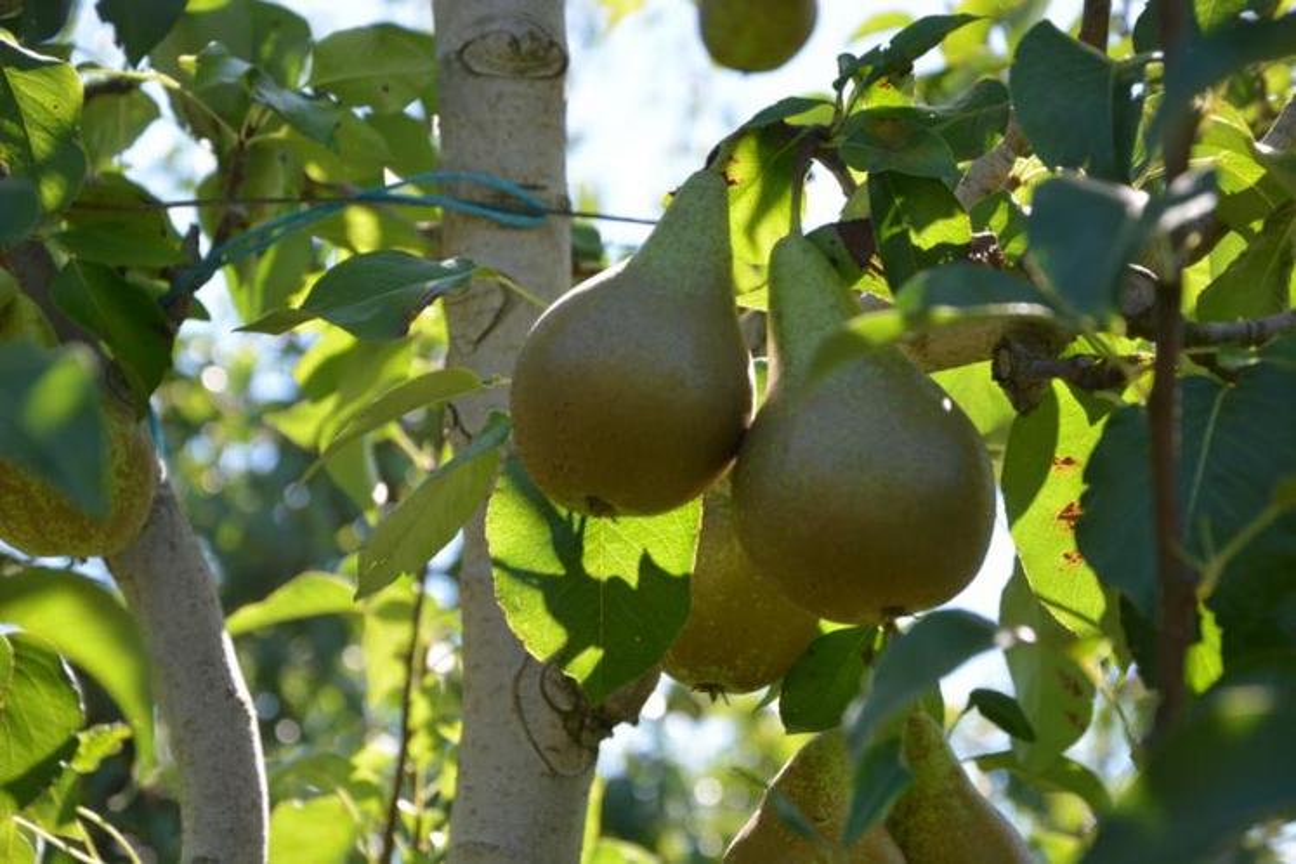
How far should the jaws open to grab the brown russet pear at (x=856, y=465) (mm)? Just the number.
67
How long is the brown russet pear at (x=856, y=465), as best you can tell (mm)? Just the number.
104
